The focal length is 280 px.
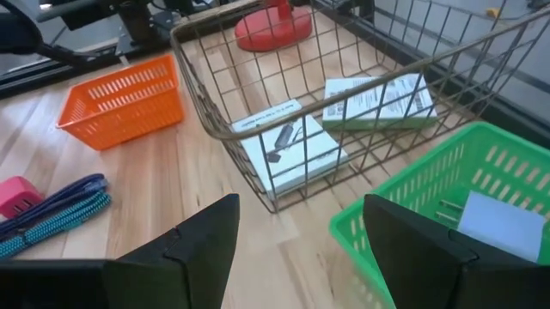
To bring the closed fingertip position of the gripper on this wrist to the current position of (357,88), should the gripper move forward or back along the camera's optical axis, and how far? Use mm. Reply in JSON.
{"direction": "forward", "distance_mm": 54}

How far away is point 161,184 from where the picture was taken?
0.312 metres

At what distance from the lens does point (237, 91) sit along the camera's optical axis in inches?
16.65

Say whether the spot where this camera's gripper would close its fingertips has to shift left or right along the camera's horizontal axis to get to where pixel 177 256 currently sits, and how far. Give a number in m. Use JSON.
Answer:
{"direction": "left", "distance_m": 0.032}

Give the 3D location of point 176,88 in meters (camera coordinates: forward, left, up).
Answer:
(0.351, 0.125, 0.085)

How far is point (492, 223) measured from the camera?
189 mm

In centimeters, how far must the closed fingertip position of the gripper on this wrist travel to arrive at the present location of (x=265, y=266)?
13.6

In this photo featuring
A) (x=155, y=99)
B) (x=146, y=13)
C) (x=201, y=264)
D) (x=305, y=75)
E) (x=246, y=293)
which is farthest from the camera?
(x=146, y=13)

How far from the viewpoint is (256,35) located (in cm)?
49.3

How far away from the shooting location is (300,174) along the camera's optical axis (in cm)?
26.4

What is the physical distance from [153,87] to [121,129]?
0.351ft

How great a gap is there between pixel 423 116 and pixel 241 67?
0.303m

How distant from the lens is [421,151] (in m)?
0.277

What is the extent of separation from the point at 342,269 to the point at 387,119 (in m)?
0.166

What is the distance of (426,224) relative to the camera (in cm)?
7.7

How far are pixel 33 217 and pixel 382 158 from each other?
0.367m

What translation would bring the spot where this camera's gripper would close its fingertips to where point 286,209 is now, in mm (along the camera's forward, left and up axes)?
(150, 1, -31)

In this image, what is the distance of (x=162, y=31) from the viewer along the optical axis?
589 millimetres

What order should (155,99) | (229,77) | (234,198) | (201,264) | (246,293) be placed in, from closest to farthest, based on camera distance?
1. (201,264)
2. (234,198)
3. (246,293)
4. (155,99)
5. (229,77)

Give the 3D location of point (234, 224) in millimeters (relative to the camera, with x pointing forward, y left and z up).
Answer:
(95, 14, -23)

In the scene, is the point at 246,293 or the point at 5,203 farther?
the point at 5,203

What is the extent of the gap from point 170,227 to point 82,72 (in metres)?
0.504

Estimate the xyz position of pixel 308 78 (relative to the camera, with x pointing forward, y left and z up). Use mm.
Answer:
(410, -47, 114)

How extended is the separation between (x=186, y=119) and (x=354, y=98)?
0.228m

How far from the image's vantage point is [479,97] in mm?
287

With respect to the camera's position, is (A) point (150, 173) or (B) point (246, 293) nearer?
(B) point (246, 293)

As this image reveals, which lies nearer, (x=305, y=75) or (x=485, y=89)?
(x=485, y=89)
